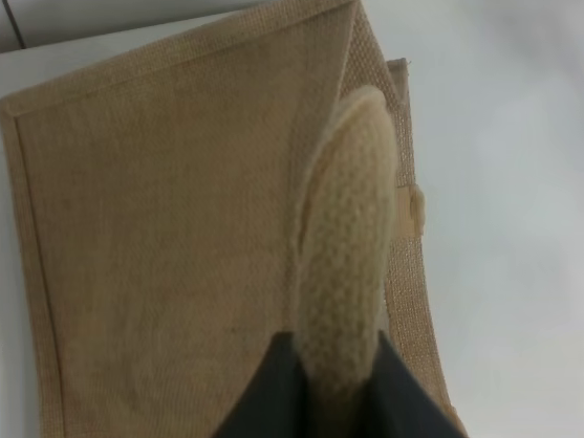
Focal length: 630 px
what depth is the spot at pixel (492, 91) at
Answer in inches.
17.4 in
Of the spot at pixel (256, 385) and the spot at pixel (515, 127), which one is farther from the camera?
the spot at pixel (515, 127)
Give me the range from the camera to the spot at pixel (515, 132). Answer in inches.
17.3 in
